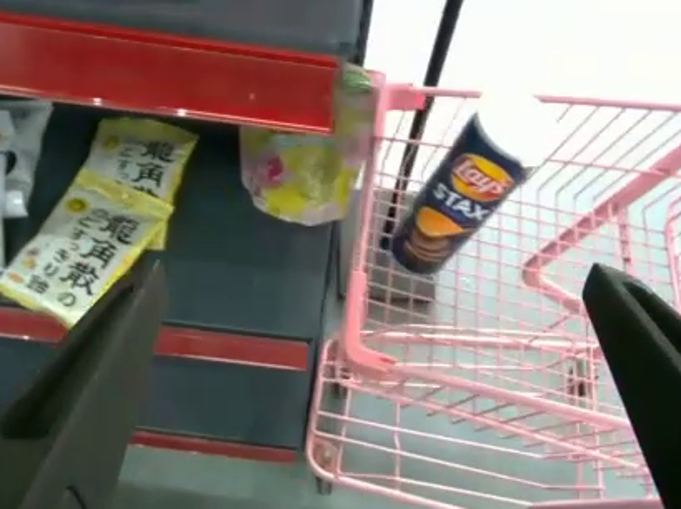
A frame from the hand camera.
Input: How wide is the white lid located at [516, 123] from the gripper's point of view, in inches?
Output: 2.5 in
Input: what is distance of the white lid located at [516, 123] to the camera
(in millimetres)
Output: 419 mm
